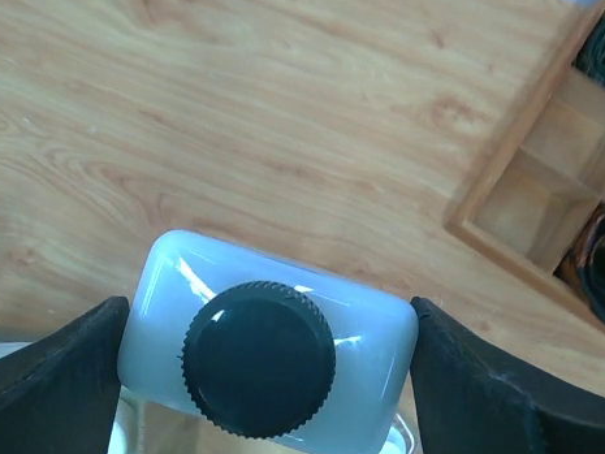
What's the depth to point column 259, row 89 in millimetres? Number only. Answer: 491
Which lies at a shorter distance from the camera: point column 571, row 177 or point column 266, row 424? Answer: point column 266, row 424
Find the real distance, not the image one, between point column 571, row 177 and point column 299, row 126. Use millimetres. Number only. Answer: 264
